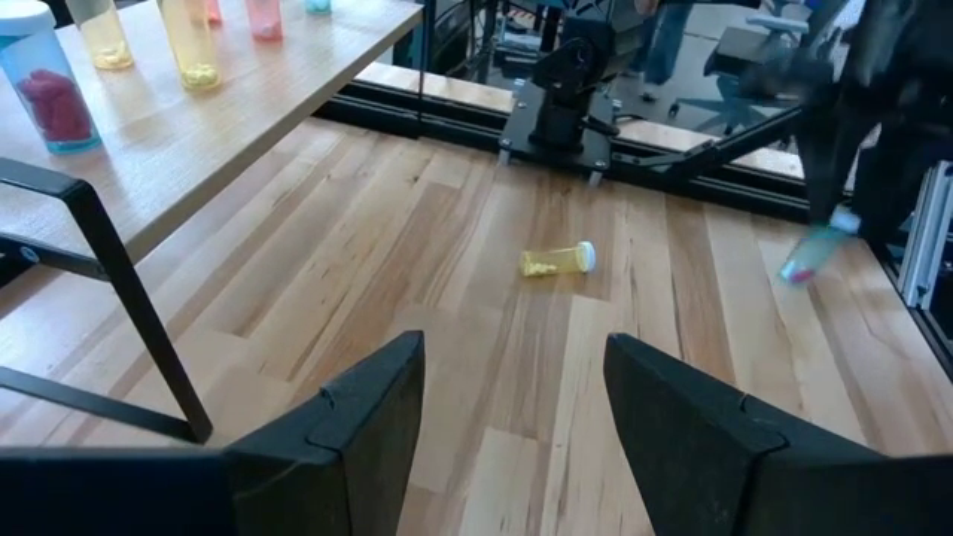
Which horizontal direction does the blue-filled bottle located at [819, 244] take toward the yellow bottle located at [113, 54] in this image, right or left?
left

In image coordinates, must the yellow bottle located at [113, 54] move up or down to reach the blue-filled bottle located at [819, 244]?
down

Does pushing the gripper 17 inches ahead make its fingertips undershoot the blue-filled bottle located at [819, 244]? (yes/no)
no

